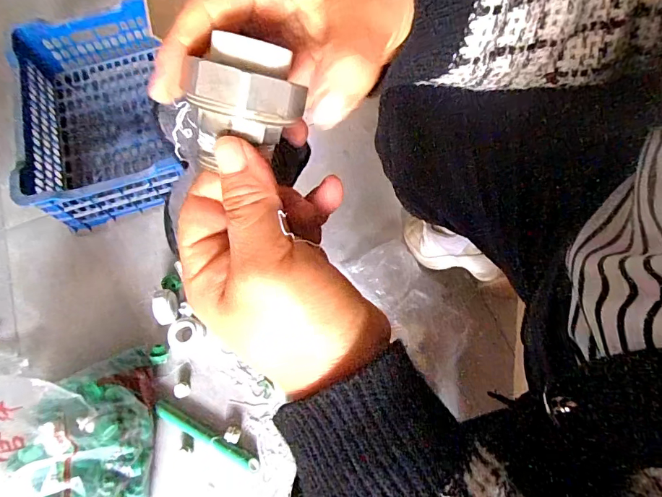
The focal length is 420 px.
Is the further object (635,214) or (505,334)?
(505,334)

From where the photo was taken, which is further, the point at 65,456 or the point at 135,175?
the point at 135,175

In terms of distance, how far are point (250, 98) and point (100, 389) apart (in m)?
0.64

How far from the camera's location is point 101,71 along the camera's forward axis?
2.967 feet

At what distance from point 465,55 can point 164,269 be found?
68.2 centimetres

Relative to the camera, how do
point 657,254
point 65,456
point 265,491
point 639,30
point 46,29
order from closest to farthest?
point 657,254 < point 639,30 < point 65,456 < point 265,491 < point 46,29

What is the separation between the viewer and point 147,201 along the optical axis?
2.547 ft

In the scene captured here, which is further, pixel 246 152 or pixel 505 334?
pixel 505 334

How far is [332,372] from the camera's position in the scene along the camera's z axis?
15.0 cm

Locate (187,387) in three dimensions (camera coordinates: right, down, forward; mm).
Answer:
(-240, 232, 697)

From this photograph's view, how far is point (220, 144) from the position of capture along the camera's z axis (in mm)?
160

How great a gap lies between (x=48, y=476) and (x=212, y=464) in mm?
217

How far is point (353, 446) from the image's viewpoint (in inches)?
5.77

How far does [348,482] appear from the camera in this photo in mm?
147

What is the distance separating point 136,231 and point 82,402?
320 millimetres

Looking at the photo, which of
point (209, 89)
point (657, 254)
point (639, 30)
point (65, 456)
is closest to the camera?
point (209, 89)

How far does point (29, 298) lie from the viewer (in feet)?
2.52

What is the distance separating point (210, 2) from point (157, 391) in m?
0.66

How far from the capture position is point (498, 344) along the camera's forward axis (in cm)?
70.6

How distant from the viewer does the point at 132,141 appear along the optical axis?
2.783 ft

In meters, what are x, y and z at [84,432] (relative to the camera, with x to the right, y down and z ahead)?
(-0.358, 0.267, 0.605)

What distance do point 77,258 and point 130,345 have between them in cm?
20.8

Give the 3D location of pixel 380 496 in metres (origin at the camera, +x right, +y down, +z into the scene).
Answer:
(0.017, 0.085, 0.142)
